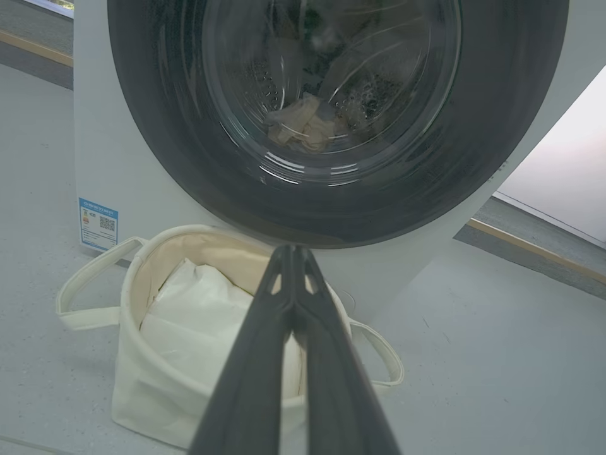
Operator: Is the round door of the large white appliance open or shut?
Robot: The round door is shut.
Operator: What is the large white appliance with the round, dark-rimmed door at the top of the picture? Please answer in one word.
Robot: Washer
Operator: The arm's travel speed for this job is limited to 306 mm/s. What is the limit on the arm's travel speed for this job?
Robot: 306 mm/s
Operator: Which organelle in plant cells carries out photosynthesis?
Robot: The chloroplast
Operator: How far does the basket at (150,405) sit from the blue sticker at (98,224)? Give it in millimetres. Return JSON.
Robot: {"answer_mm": 357}
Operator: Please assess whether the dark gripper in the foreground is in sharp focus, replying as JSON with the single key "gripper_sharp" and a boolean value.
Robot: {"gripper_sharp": false}
